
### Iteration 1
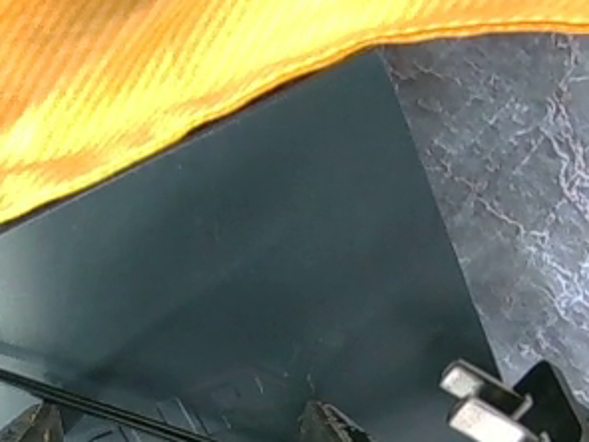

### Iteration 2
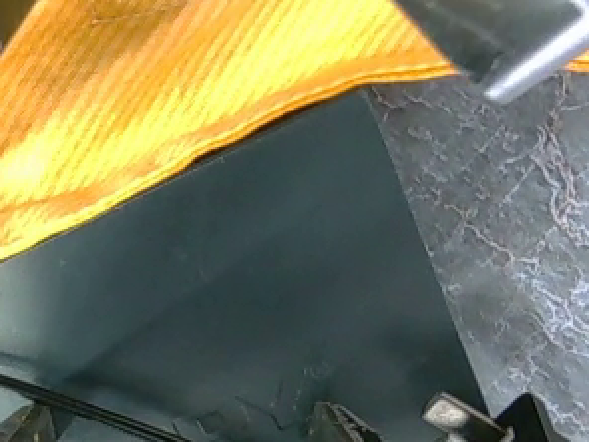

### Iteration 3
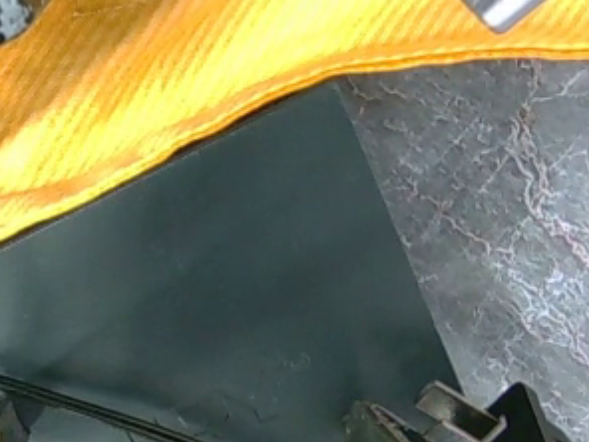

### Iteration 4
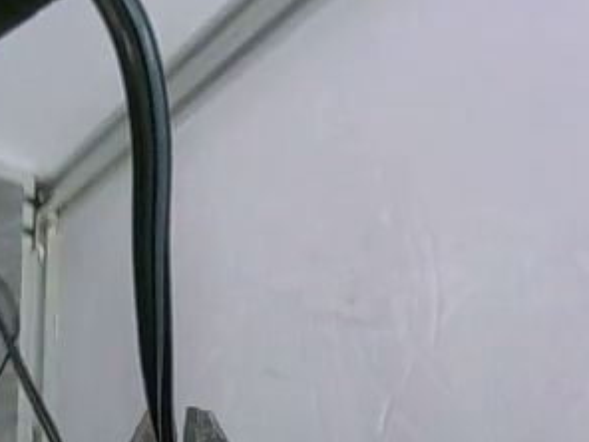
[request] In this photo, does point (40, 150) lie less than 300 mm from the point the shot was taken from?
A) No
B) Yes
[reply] A)
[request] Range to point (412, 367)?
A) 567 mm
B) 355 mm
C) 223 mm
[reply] B)
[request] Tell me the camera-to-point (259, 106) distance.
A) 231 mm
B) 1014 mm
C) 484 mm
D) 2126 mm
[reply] C)
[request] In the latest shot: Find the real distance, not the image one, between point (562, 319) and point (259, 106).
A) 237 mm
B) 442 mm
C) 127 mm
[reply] A)
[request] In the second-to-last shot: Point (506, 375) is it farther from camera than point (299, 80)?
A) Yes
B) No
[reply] A)
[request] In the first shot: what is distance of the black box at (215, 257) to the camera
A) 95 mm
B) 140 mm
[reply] B)
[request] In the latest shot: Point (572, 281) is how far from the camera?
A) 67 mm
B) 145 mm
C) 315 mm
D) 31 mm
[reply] C)
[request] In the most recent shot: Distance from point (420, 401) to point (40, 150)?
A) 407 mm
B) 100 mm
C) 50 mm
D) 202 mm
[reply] A)
